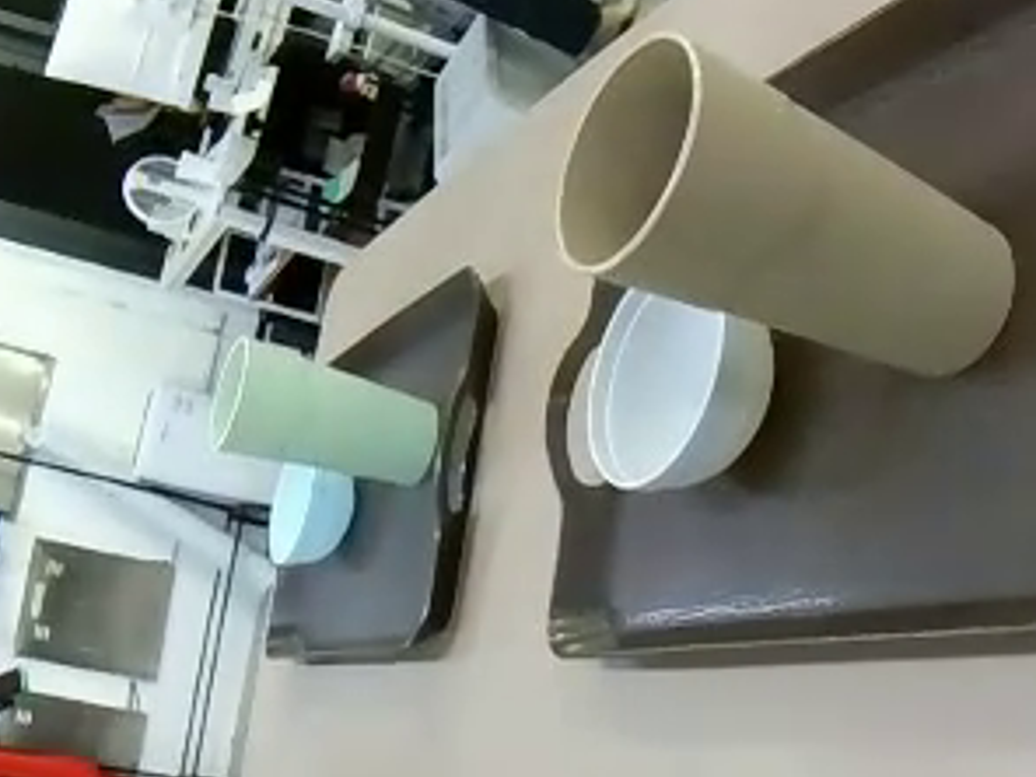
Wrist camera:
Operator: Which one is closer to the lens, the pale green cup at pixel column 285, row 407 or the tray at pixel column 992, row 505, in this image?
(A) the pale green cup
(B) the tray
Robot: B
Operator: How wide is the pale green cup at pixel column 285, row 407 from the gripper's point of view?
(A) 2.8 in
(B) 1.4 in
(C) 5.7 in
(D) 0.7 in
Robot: A
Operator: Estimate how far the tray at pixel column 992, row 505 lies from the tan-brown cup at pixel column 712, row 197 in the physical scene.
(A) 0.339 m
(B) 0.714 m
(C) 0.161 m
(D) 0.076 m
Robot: C
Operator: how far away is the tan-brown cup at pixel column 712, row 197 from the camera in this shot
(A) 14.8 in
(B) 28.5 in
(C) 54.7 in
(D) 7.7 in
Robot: A
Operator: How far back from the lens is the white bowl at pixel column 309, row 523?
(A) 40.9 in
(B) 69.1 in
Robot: A
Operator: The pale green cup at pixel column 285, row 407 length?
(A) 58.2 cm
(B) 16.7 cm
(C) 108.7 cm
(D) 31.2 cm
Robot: B
